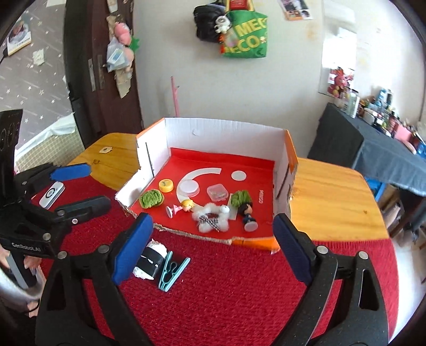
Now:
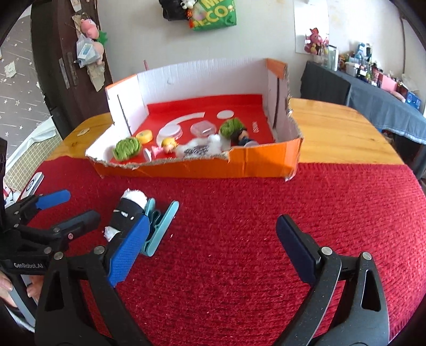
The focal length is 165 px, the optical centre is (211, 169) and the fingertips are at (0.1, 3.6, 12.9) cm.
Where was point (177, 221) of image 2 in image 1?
[187, 271]
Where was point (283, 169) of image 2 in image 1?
[270, 248]
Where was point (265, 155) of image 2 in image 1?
[257, 243]
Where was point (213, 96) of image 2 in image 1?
[231, 154]
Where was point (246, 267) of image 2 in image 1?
[227, 309]
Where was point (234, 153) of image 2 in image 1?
[234, 241]
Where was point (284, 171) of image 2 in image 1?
[271, 249]
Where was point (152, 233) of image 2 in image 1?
[169, 278]
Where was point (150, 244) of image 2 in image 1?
[167, 285]
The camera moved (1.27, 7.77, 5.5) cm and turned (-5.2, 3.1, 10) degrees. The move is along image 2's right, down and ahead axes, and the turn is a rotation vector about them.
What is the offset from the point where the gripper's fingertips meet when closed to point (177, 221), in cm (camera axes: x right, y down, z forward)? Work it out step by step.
In image 1: (187, 271)
Lens distortion: too large to triangulate
Depth by eye ≈ 15.3 cm
Right of the camera ≈ -3.3 cm
Down from the camera ≈ 5.1 cm
From the fingertips = (right, down, depth) − fingertips = (-3.3, 5.1, 15.3) − (0.1, 3.6, 12.9) = (-3.4, 1.5, 2.4) cm
Between the fingers? no
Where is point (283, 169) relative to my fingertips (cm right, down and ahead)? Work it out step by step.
In image 1: (270, 248)
Lens distortion: too large to triangulate
Depth by eye ≈ 16.3 cm
Right of the camera ≈ 7.6 cm
Down from the camera ≈ -0.1 cm
From the fingertips = (right, down, depth) − fingertips = (7.6, -0.1, 16.3) − (0.1, 3.6, 12.9) = (7.5, -3.7, 3.4) cm
Between the fingers? no
